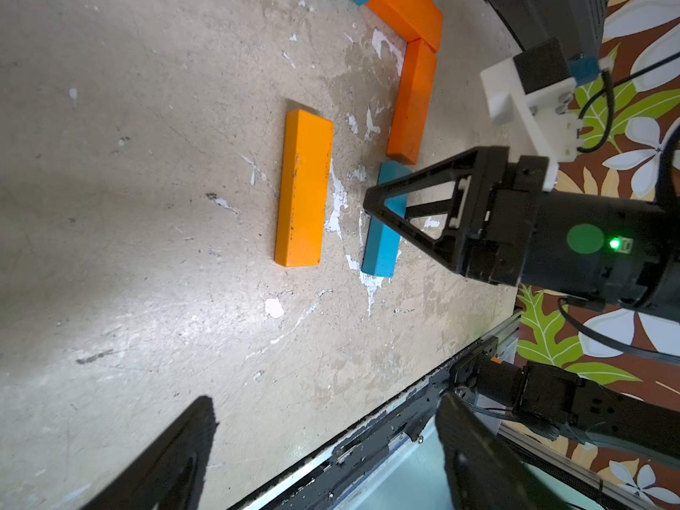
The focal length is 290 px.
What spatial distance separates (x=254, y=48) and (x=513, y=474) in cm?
19.2

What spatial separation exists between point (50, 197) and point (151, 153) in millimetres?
40

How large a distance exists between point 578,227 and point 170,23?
22.2 centimetres

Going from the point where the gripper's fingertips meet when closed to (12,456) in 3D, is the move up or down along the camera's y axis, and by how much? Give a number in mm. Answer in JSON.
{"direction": "down", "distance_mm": 26}

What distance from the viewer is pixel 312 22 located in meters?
0.17

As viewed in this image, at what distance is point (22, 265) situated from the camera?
0.337 ft

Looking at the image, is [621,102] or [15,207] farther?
[621,102]

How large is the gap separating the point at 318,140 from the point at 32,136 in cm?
12.6

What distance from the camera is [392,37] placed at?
228 millimetres

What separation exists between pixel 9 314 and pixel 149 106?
0.305 feet

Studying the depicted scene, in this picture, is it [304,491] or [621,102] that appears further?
[621,102]

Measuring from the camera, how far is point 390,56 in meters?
0.23

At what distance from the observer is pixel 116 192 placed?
0.12 metres

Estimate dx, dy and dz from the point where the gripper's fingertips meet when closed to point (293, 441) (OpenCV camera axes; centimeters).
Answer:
(-3.3, 8.8, 12.9)

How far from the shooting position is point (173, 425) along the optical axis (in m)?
0.08

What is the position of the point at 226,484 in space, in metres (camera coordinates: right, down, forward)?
(-0.074, 0.140, 0.186)

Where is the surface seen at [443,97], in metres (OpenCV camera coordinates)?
(0.106, -0.153, 0.298)

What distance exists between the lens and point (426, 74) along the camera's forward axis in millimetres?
243

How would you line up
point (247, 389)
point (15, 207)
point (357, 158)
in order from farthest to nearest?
point (357, 158)
point (247, 389)
point (15, 207)

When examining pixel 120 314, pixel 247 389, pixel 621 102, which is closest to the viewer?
pixel 120 314

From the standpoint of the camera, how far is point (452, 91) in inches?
12.21

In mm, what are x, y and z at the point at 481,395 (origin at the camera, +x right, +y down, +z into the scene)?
(240, 223, 499)

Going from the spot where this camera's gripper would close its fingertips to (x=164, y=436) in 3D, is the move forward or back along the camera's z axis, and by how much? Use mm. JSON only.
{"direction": "back", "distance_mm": 22}

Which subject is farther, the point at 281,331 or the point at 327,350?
the point at 327,350

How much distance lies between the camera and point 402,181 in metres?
0.19

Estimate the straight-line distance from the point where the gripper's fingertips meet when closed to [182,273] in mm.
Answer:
100

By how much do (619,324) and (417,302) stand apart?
56.3 centimetres
